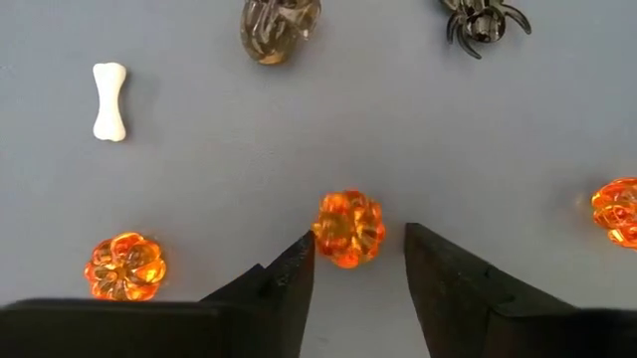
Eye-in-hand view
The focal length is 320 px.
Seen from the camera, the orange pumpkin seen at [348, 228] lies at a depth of 10 cm.
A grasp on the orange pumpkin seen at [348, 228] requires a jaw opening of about 2 cm.
